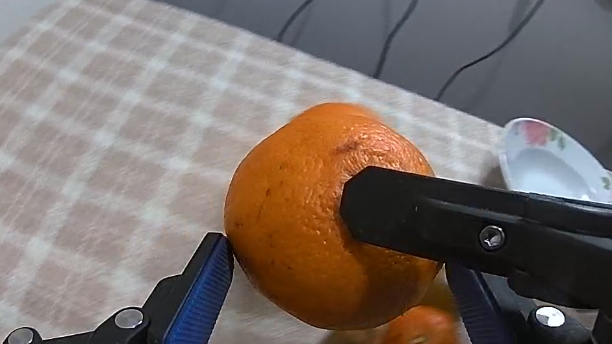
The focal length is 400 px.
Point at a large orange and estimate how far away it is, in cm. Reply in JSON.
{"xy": [312, 217], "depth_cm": 10.1}
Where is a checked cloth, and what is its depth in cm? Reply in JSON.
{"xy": [23, 126], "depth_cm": 17.9}
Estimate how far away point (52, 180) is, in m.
0.168
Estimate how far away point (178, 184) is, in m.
0.203
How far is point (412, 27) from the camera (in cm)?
51.2
